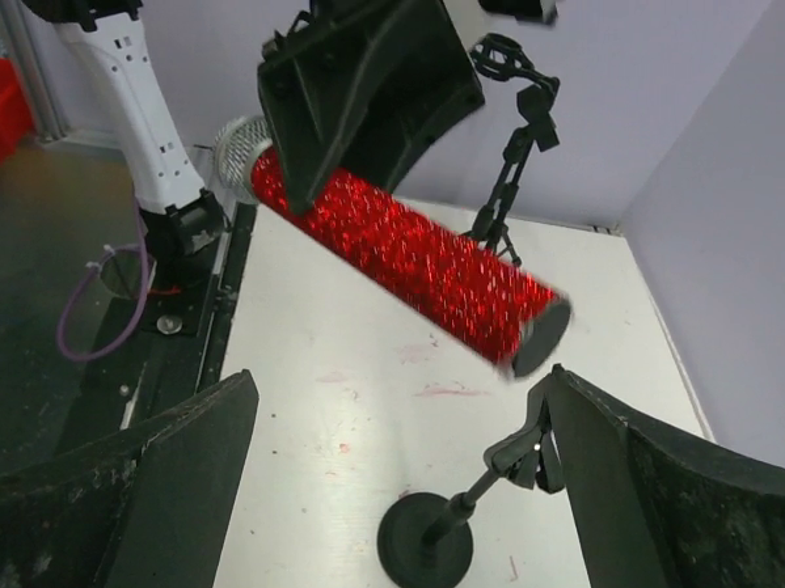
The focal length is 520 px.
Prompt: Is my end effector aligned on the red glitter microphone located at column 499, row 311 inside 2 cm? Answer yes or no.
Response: no

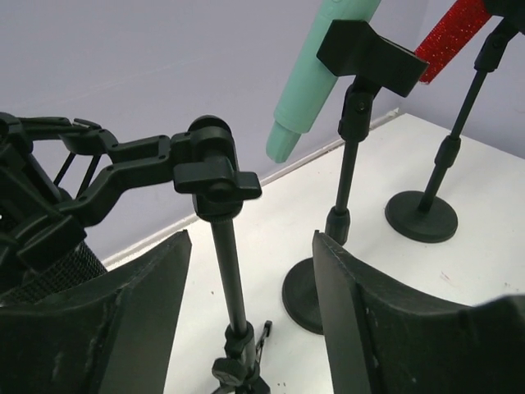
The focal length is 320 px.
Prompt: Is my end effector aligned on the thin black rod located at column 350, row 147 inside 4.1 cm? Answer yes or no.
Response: no

